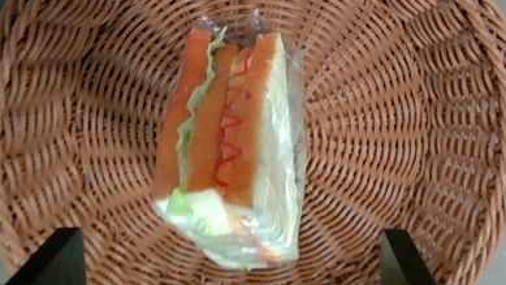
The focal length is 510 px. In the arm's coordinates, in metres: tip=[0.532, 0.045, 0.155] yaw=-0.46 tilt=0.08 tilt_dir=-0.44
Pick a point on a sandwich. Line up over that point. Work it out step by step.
Sandwich: pixel (233, 150)
Spot straight below the gripper: (236, 212)
Error right in the image ≈ 0.000 m
Error up in the image ≈ 0.017 m
Image right, in the arm's axes = (cos(yaw), sin(yaw)) = (cos(-0.46), sin(-0.46)) = (0.896, -0.444)
Image up, in the arm's axes = (-sin(yaw), cos(yaw)) = (0.444, 0.896)
Move = error right * image right + error up * image up = 0.000 * (0.896, -0.444) + 0.017 * (0.444, 0.896) = (0.008, 0.015) m
Target = tip + move = (0.532, 0.045) + (0.008, 0.015) = (0.540, 0.060) m
Distance to move = sqrt(0.008^2 + 0.015^2) = 0.017 m
Lined up already (within 0.02 m)? 0.017 < 0.02, so yes
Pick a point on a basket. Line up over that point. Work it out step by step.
Basket: pixel (401, 18)
Spot straight below the gripper: (236, 212)
Error right in the image ≈ 0.100 m
Error up in the image ≈ 0.063 m
Image right, in the arm's axes = (cos(yaw), sin(yaw)) = (cos(-0.46), sin(-0.46)) = (0.896, -0.444)
Image up, in the arm's axes = (-sin(yaw), cos(yaw)) = (0.444, 0.896)
Move = error right * image right + error up * image up = 0.100 * (0.896, -0.444) + 0.063 * (0.444, 0.896) = (0.118, 0.012) m
Target = tip + move = (0.532, 0.045) + (0.118, 0.012) = (0.650, 0.057) m
Distance to move = sqrt(0.118^2 + 0.012^2) = 0.119 m
Lined up already (within 0.02 m)? 0.119 >= 0.02, so no
